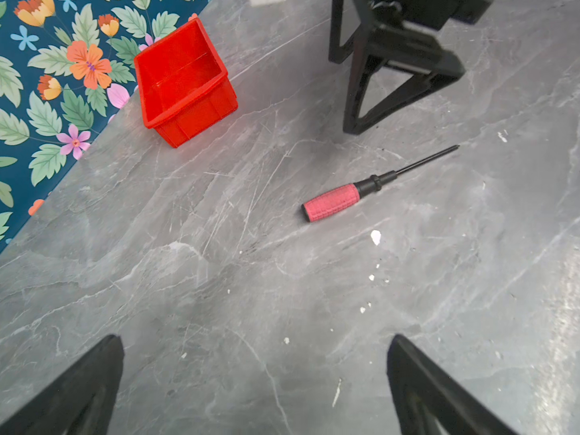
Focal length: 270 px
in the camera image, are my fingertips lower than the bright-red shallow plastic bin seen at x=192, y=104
yes
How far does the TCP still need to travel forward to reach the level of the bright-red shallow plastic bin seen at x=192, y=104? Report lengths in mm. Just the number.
321
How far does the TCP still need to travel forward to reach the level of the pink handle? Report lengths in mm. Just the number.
174
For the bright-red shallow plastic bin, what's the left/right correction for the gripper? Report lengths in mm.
left by 96
